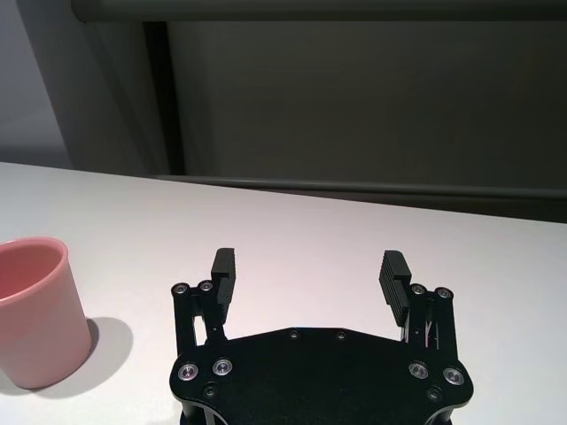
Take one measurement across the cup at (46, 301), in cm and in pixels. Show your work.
Actual size ≈ 10.0 cm
Edges: (46, 237), (46, 386)
Apparent size = 386 - 237 = 149 px
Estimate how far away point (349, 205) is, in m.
0.450
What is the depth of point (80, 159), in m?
0.631
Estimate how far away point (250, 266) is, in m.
0.345
